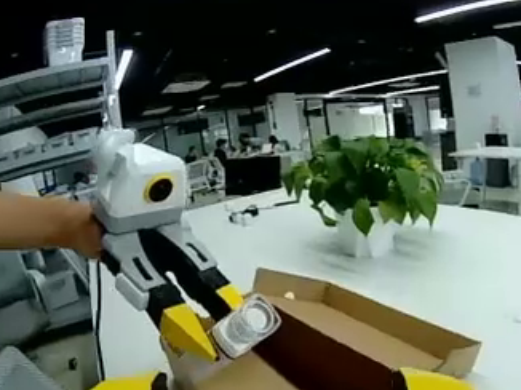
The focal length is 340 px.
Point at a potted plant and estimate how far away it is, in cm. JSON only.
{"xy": [377, 181], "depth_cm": 69.5}
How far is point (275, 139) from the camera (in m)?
5.963
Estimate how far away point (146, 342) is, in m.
0.544
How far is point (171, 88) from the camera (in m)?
5.514
